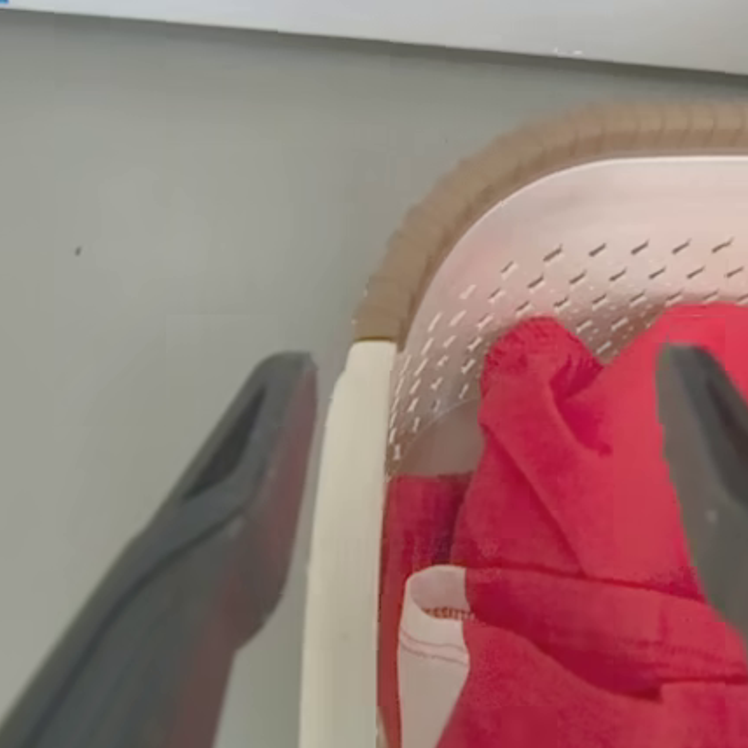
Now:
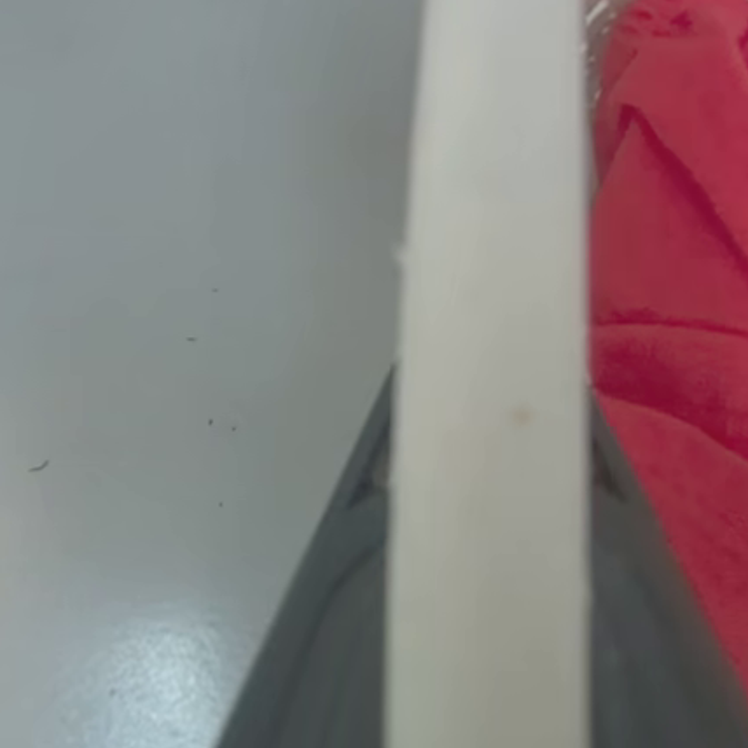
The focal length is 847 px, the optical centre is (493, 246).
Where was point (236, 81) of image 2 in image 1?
[254, 346]
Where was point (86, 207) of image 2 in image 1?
[135, 446]
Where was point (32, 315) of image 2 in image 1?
[89, 534]
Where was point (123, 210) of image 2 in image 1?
[164, 448]
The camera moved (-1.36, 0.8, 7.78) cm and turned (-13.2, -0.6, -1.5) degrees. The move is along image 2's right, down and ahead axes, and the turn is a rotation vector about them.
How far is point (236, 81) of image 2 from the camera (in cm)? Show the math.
In image 1: (254, 346)
Lens distortion: small
Corrected for the turn = (254, 346) rotated by (13.2, 0.6, 1.5) degrees = (264, 144)
Shift in y = 144 − 81 = 63 px
Pixels from centre = 144 − 246 = -102 px
Depth = (focal length × move down − pixels from centre × move ahead) / shift = (847 × 0.8 − (-102) × 7.78) / 63 = (677.6 − (-793.56)) / 63 = 1471.16 / 63 = 23.4 cm
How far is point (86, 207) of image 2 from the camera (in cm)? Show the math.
In image 1: (135, 446)
Lens distortion: small
Corrected for the turn = (135, 446) rotated by (13.2, 0.6, 1.5) degrees = (152, 238)
Shift in x = 152 − 86 = 66 px
Pixels from centre = 152 − 493 = -341 px
Depth = (focal length × move right − pixels from centre × move ahead) / shift = (847 × (-1.36) − (-341) × 7.78) / 66 = (-1151.92 − (-2652.98)) / 66 = 1501.06 / 66 = 22.7 cm
